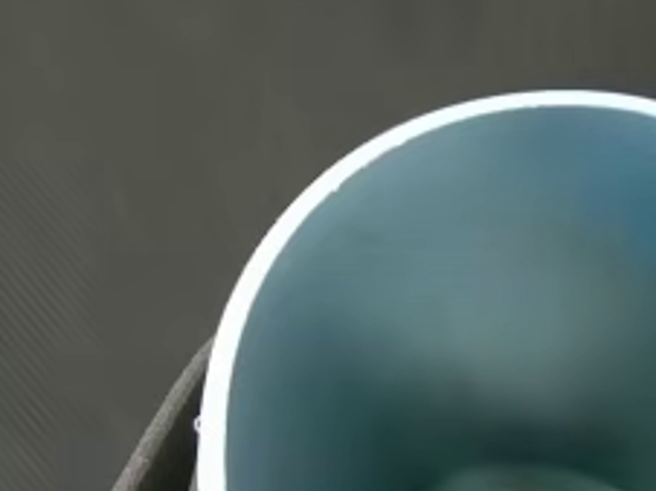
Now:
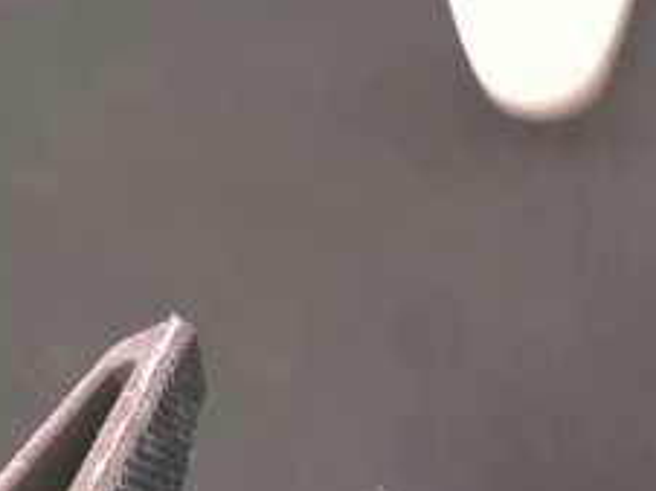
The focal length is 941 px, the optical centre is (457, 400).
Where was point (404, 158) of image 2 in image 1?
out of view
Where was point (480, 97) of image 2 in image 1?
out of view
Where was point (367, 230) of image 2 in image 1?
out of view
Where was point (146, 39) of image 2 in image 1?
out of view
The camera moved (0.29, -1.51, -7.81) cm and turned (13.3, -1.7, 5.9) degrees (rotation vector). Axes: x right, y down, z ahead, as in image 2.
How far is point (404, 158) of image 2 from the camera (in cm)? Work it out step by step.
Match in image 1: out of view, so can't triangulate
Depth ≈ 37.5 cm
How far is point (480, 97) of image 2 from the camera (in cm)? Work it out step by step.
Match in image 1: out of view, so can't triangulate
Depth ≈ 38.8 cm
